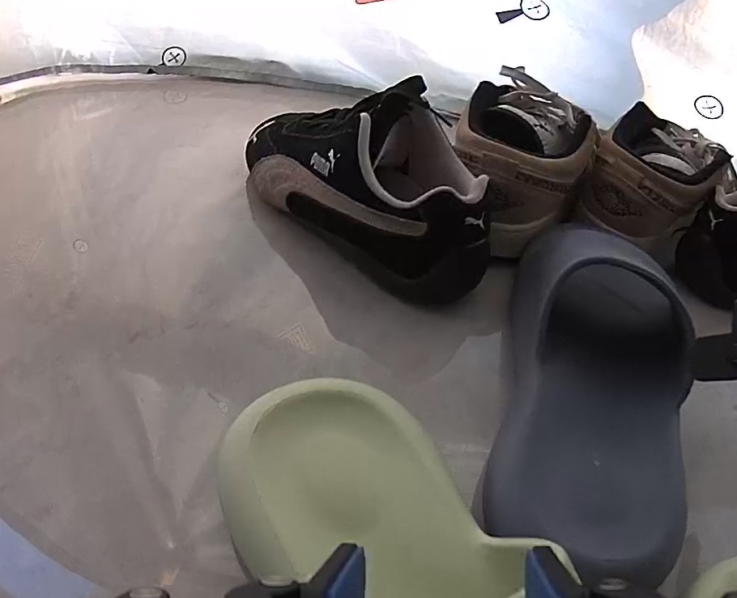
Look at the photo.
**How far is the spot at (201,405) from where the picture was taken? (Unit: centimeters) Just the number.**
29.8

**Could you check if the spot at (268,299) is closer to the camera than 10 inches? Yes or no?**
No.

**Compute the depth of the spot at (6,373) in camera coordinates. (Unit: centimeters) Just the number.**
30.3

